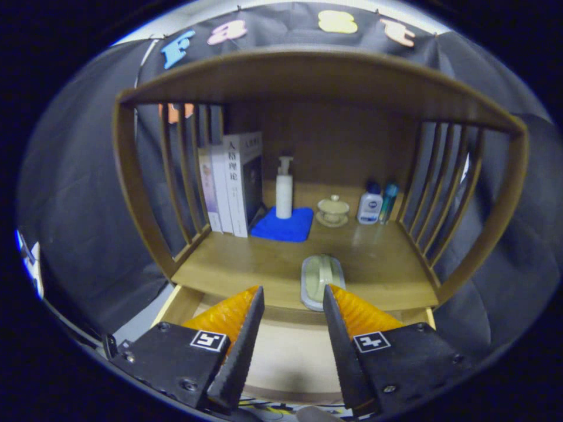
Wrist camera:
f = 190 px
Prompt: Does the camera see the light wooden drawer at <293, 351> at a greater distance than the blue cloth at <284, 225>? Answer yes or no.
Response: no

Prompt: Taking 0.2 metres as the threshold, is the brown wooden countertop at <375, 264> beyond it from the camera? Answer yes or no.
Response: yes

Prompt: How far is the small lidded cup at <333, 210> from where the picture was taken, in m? Round it.
Response: 0.46

